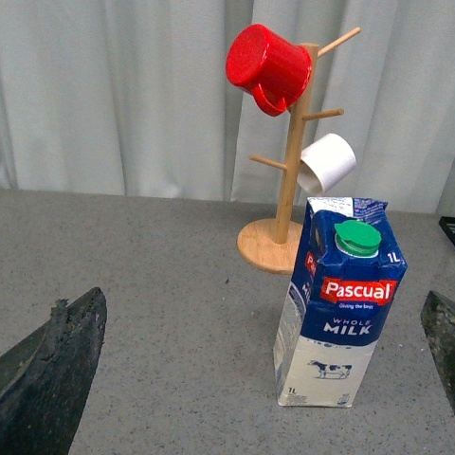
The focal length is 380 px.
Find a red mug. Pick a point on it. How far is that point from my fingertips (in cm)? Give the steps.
Where the fingertips would meet: at (263, 301), depth ≈ 10.2 cm
Red mug: at (269, 66), depth ≈ 38.7 cm
Forward = object depth - fingertip depth = 38.7 - 10.2 = 28.5 cm
Right of the fingertips ≈ 3.5 cm
Down from the fingertips ≈ -18.9 cm
Straight-line distance = √(forward² + right² + down²) = √(28.5² + 3.5² + (-18.9)²) = 34.4 cm
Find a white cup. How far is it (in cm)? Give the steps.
Position in the image: (328, 158)
Edges: (300, 184), (346, 143)
Size in pixels = √((346 - 300)² + (184 - 143)²) = 62 px
Real size ≈ 8.5 cm
Depth = focal length · real size / size in pixels = 380 · 8.5 / 62 = 52.1 cm
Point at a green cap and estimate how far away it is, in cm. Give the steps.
Position in the image: (357, 239)
Edges: (336, 238), (380, 238)
Size in pixels = 380 - 336 = 44 px
Real size ≈ 3.3 cm
Depth = focal length · real size / size in pixels = 380 · 3.3 / 44 = 28.5 cm
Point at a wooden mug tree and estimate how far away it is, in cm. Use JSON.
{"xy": [267, 242], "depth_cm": 58.5}
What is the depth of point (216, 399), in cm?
37.6
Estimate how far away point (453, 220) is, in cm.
68.5
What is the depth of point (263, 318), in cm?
47.0
